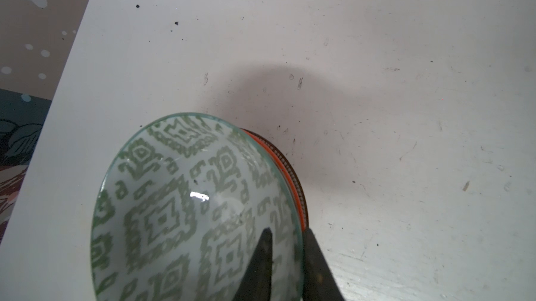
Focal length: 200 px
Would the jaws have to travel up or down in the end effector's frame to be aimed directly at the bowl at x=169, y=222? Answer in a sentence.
You'd move down.

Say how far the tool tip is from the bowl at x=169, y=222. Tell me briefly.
Estimated at 8.0 centimetres.

